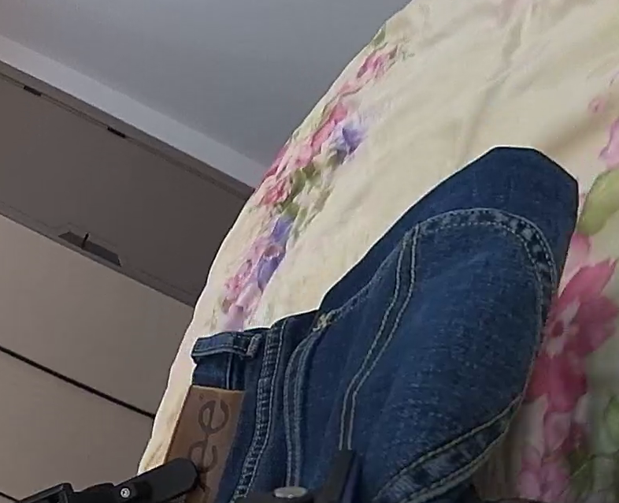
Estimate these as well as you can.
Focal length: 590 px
[request] Which has the lower depth value, point <73, 362> or point <22, 6>?
[reply] point <73, 362>
[request] Estimate the true distance between point <272, 132> and point <578, 141>. A rough figure will do. Don't use digits.
[reply] two hundred sixty-one centimetres
[request] Point <272, 132> nearer to the lens than point <140, 331>? Answer yes or no.
[reply] no
[request] Tell me the distance between point <68, 289> and point <140, 331>. A rough figure will do. Don't use digits.
[reply] twenty-nine centimetres
[request] At what distance from the camera does point <578, 141> appear? A rough figure will do. Don't use digits.
[reply] thirty-one centimetres
[request] hey which is further back, point <68, 289> or point <609, 222>
[reply] point <68, 289>
